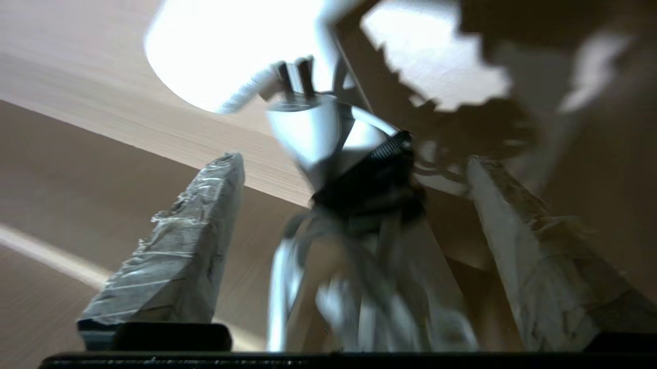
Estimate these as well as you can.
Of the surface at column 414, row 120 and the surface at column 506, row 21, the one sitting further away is the surface at column 414, row 120.
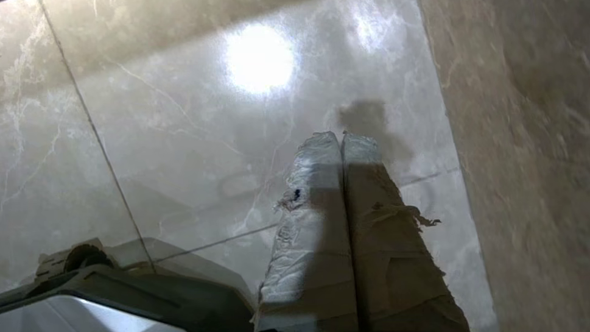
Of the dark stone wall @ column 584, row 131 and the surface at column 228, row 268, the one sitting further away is the surface at column 228, row 268.
